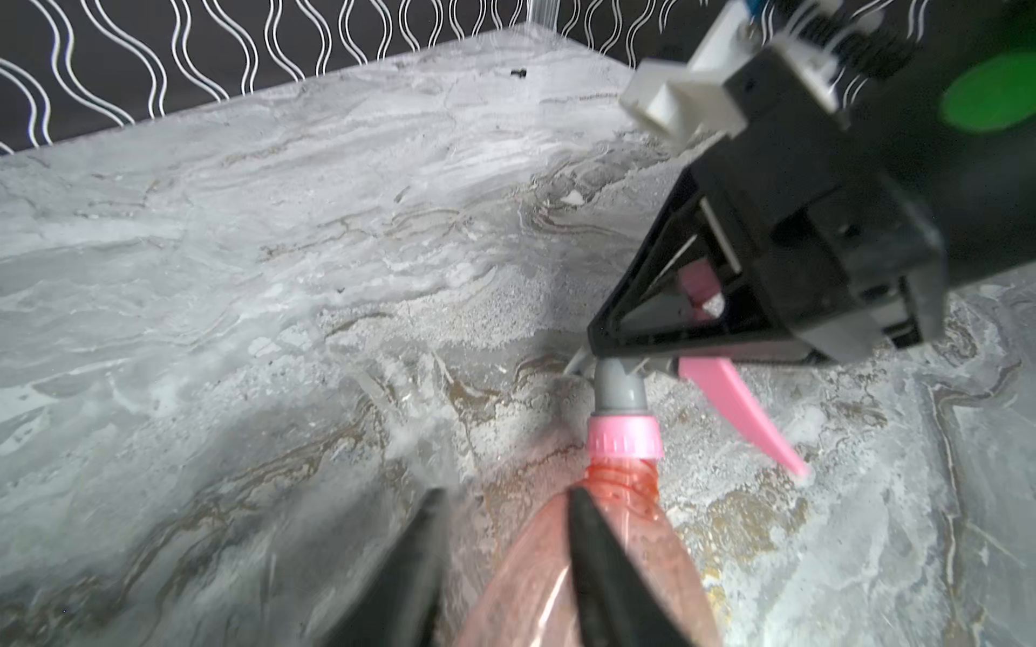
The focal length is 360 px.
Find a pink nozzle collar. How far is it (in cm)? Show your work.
Position in the image: (620, 436)
Edges: (587, 436), (660, 437)
Apparent span = √((660 − 587)² + (437 − 436)²) = 73 px
True span ≈ 3.0 cm
Depth = focal length × true span / apparent span = 360 × 3.0 / 73 = 14.8 cm
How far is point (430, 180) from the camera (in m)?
0.304
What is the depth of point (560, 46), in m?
0.512
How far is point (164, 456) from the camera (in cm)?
16.5
